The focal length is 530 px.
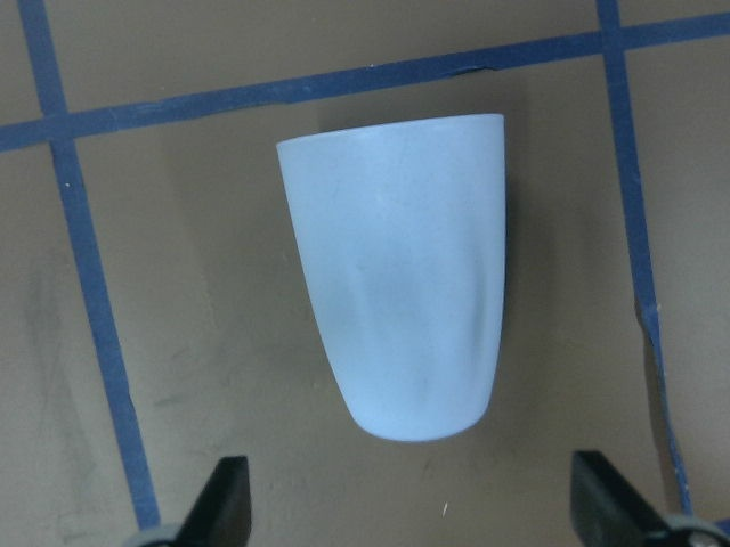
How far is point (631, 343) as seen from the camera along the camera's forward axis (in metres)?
0.24

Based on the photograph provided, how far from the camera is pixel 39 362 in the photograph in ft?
0.71

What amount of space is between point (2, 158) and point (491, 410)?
22.8 cm

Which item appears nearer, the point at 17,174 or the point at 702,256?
the point at 17,174

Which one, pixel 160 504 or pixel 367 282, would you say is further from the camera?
pixel 160 504

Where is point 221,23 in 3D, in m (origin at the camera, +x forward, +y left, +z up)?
(0.212, 0.058, 0.101)

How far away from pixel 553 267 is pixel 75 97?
210 mm

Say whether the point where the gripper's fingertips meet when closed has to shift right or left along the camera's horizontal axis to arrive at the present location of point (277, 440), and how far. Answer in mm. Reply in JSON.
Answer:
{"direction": "left", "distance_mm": 51}

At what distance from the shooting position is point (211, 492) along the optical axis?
12.4cm

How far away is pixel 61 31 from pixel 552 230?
217 millimetres

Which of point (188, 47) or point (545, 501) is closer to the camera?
point (188, 47)

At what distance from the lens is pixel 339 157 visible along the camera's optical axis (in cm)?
15.8

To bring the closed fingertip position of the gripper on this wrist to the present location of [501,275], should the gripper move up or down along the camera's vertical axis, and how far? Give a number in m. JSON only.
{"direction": "up", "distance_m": 0.058}

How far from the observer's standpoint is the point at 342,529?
0.23 metres

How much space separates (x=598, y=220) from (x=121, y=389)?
0.713ft

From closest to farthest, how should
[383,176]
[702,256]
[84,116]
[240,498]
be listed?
[240,498] < [383,176] < [84,116] < [702,256]

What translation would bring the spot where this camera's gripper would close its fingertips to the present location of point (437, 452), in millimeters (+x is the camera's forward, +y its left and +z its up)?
(76, -19, -22)

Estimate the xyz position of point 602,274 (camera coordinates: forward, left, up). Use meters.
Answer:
(0.236, -0.106, 0.001)

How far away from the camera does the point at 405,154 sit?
0.16 metres

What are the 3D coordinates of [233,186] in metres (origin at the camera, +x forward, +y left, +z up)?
(0.218, 0.055, 0.037)

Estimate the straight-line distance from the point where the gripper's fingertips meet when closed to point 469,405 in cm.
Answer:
3.2

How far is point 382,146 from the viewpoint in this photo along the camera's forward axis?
155 millimetres

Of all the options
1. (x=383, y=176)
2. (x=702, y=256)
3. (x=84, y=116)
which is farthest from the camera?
(x=702, y=256)

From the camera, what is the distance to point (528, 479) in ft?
0.79

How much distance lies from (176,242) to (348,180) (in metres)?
0.09

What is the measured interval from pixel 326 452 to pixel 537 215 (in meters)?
0.14

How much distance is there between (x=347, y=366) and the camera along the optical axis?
179 millimetres
